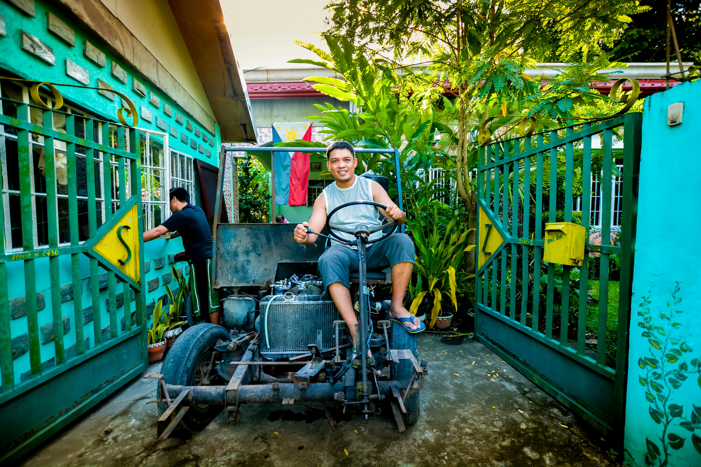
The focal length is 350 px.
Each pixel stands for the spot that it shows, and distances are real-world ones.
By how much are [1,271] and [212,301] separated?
228cm

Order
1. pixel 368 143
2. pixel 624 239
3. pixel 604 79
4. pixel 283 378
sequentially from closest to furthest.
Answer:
pixel 624 239, pixel 283 378, pixel 604 79, pixel 368 143

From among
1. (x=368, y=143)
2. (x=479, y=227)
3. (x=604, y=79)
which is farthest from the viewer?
(x=368, y=143)

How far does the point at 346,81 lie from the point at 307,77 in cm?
370

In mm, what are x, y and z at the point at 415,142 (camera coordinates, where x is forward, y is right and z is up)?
(4527, 837, 1182)

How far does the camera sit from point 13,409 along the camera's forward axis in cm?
201

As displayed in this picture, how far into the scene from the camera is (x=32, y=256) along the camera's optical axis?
2141mm

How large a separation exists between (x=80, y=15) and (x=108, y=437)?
3.37 m

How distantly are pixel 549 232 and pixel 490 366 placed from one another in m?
1.42

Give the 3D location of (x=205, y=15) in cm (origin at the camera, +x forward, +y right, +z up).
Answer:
(501, -207, 312)

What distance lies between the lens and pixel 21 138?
2.10 m

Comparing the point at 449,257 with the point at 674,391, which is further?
the point at 449,257

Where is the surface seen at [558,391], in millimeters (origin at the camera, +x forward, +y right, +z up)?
(2611, 1553, -1175)

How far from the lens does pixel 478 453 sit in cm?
209

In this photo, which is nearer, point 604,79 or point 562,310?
point 562,310

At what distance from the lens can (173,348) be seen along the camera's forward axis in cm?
242

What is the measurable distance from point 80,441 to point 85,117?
6.96 ft

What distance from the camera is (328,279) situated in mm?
2502

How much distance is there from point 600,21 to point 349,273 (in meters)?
3.51

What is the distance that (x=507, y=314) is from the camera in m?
3.70

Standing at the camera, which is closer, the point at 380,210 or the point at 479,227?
the point at 380,210

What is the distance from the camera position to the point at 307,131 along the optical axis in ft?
25.6

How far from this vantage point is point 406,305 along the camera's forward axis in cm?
455
